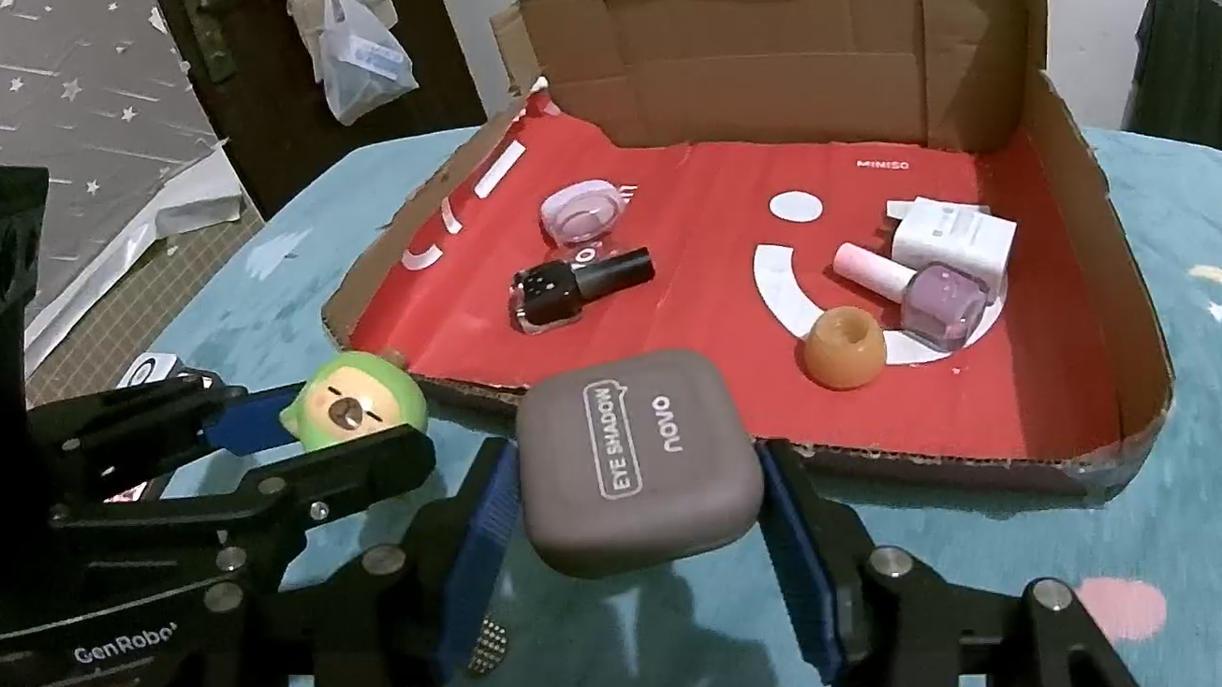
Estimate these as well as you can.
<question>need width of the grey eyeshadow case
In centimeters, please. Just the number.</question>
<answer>4.7</answer>
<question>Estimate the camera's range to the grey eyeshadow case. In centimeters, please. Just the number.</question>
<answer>10.8</answer>
